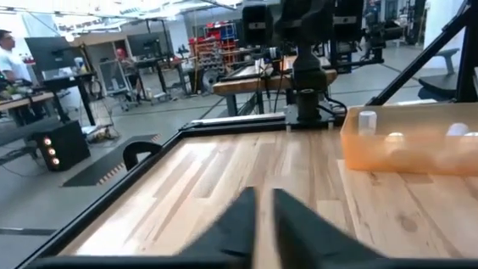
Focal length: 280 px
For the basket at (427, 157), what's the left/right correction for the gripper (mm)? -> Right by 281 millimeters.
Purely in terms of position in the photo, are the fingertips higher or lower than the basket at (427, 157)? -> Lower.
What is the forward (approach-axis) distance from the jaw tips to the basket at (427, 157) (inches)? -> Around 12 inches.
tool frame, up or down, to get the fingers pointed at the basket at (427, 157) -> Down.
